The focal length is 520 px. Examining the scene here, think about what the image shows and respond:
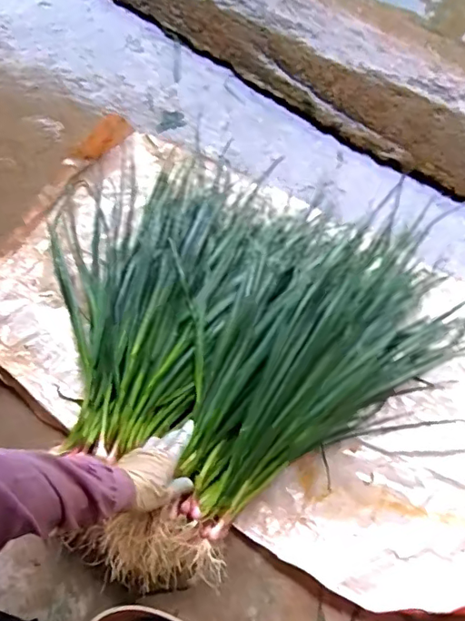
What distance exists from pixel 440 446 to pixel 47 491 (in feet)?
1.879

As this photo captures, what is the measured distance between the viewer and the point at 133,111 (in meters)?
1.041

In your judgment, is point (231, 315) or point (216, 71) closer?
point (231, 315)

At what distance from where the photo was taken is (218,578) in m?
0.636

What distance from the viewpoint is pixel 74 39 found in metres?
1.121

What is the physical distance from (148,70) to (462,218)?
2.117ft

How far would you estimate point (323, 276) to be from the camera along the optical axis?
2.513ft

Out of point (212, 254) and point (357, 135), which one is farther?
point (357, 135)

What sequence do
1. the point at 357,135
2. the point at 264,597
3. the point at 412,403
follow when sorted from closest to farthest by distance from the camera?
the point at 264,597, the point at 412,403, the point at 357,135

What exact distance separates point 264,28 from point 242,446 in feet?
2.664

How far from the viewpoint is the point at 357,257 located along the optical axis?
2.558 feet

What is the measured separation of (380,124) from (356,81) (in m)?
0.087

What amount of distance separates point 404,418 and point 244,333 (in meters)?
0.280

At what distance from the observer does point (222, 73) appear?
1072 millimetres

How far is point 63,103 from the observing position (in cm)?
105.2

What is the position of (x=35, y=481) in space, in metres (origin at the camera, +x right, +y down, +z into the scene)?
(-0.179, 0.158, 0.453)

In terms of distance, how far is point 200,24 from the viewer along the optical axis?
107.5cm

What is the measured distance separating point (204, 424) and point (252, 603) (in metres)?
0.256

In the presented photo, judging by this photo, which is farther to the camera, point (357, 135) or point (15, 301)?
point (357, 135)

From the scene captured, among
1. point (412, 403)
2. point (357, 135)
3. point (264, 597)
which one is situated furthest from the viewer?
point (357, 135)

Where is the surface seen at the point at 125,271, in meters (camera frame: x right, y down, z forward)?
(-0.172, -0.056, 0.845)

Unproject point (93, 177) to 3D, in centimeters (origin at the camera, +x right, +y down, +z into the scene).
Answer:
(-25.1, -23.2, 97.0)

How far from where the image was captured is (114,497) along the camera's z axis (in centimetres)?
53.9
